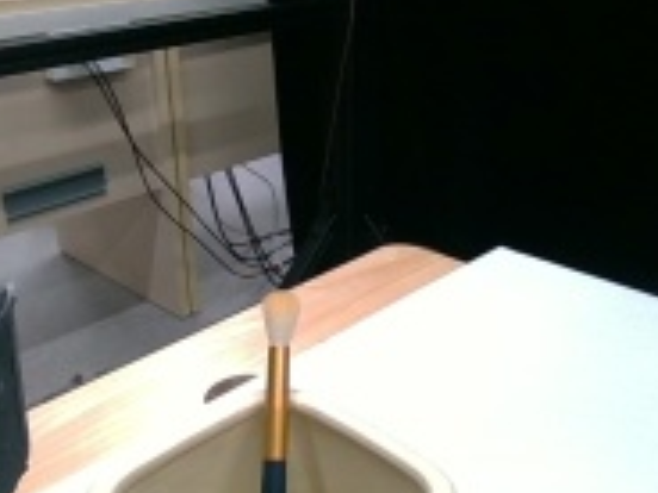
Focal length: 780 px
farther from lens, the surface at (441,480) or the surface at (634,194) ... surface at (634,194)
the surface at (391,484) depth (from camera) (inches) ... 8.8
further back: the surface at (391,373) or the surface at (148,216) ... surface at (148,216)
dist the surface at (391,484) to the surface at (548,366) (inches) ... 10.2
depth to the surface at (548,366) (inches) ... 18.0
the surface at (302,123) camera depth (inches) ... 54.1
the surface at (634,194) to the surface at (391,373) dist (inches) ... 31.8
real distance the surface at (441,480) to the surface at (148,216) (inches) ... 62.0
